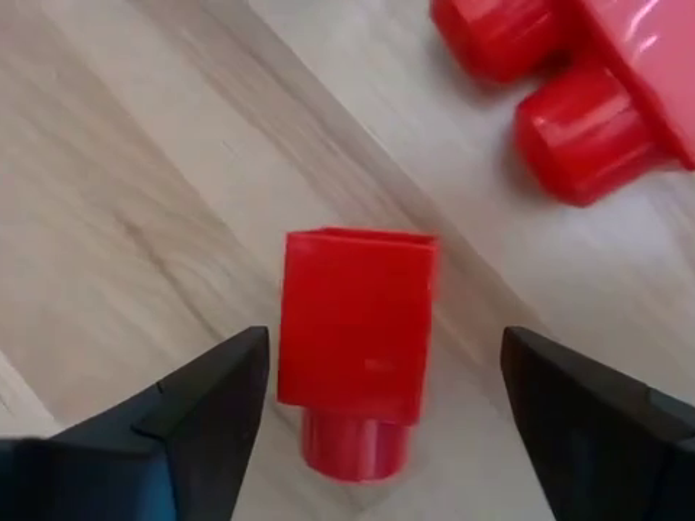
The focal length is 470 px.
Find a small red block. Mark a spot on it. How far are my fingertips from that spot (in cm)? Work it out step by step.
Where the fingertips would meet: pixel (386, 342), depth ~ 10.9 cm
Small red block: pixel (356, 348), depth ~ 9.2 cm
Ahead = object depth - fingertip depth = 9.2 - 10.9 = -1.7 cm
Right of the fingertips ~ -0.7 cm
Down from the fingertips ~ -0.2 cm
Distance = sqrt(ahead**2 + right**2 + down**2) = sqrt((-1.7)**2 + (-0.7)**2 + (-0.2)**2) = 1.8 cm
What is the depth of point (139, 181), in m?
0.137
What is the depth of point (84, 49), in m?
0.137
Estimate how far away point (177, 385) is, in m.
0.074
